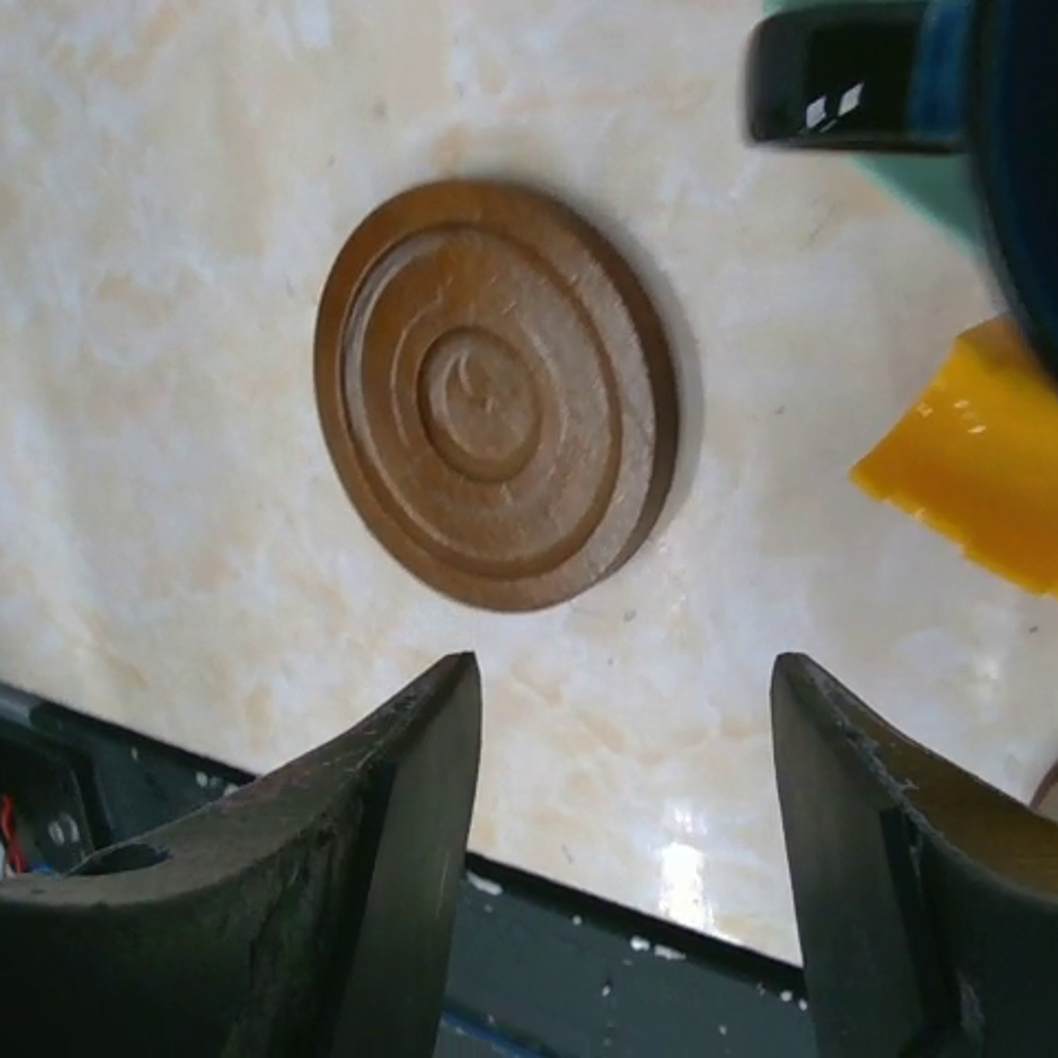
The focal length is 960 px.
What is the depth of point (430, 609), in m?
0.285
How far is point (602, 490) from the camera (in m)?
0.232
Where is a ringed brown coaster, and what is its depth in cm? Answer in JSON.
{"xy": [490, 347], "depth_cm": 23.8}
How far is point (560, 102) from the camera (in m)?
0.216
